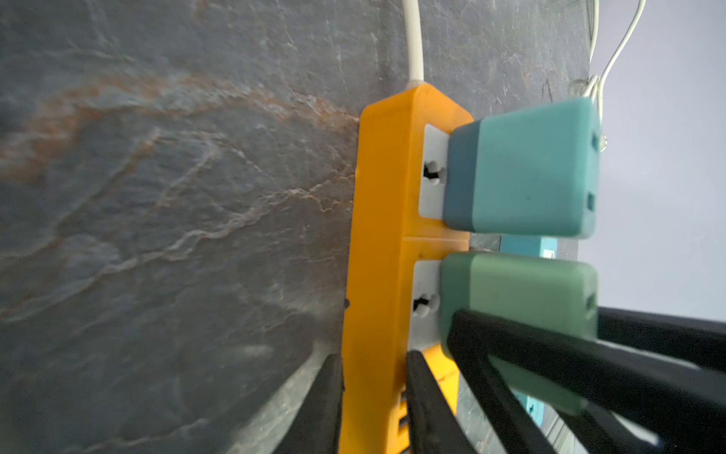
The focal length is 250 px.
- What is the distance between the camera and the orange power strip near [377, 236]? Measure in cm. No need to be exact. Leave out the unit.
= 10
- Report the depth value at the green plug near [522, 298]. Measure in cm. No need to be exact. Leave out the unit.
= 8
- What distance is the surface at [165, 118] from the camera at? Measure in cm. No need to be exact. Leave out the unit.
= 7
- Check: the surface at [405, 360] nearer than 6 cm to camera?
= nope
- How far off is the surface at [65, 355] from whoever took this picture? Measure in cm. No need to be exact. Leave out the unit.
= 6
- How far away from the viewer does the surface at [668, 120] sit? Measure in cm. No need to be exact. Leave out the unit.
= 43
